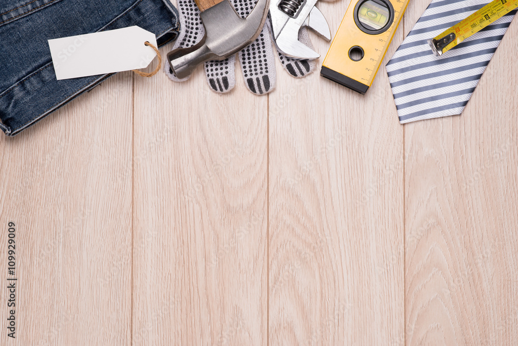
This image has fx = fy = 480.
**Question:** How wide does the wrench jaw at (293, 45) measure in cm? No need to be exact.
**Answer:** 3 cm

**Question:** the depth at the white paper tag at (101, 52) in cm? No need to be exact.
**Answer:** 42 cm

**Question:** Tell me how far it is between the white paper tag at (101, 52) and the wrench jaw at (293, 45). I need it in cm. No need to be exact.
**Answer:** 17 cm

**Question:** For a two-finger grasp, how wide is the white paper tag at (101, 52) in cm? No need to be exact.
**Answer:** 4 cm

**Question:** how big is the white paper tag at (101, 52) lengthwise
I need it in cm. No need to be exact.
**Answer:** 9 cm

